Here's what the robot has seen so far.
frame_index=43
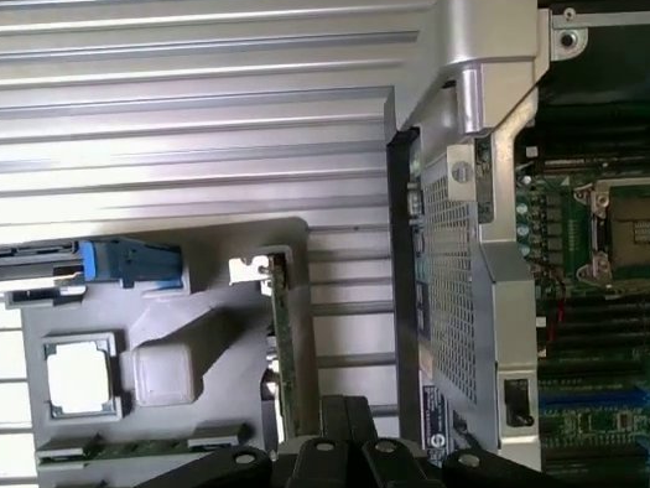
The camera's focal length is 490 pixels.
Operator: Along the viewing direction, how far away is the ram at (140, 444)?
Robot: 34.4 centimeters
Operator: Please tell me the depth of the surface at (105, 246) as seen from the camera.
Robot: 20.4 centimeters
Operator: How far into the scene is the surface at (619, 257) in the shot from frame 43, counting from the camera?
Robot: 35.0 centimeters
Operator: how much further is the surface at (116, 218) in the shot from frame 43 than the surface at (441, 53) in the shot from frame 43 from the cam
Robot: 15.4 centimeters
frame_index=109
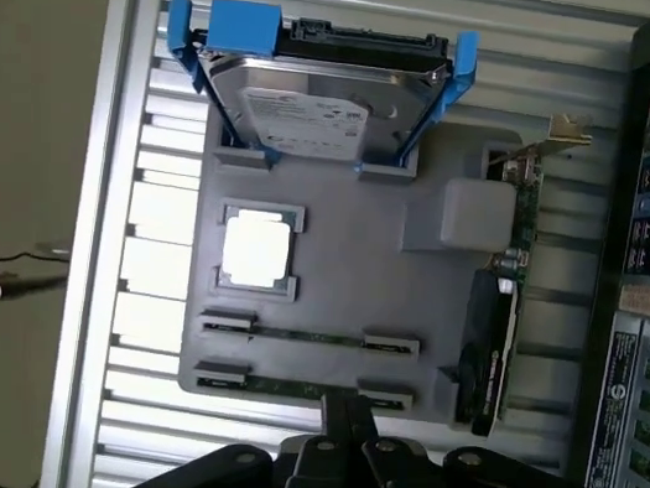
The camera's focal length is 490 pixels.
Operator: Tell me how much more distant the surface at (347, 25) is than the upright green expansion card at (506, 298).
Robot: 8.6 centimeters
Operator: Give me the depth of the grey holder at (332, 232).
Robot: 33.6 centimeters
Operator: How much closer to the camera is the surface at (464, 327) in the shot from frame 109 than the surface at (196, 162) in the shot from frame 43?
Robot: 5.2 centimeters
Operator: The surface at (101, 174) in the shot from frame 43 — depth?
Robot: 36.5 centimeters
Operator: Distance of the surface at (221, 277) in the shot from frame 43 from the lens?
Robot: 35.5 centimeters
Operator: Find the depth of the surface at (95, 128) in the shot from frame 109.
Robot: 34.0 centimeters
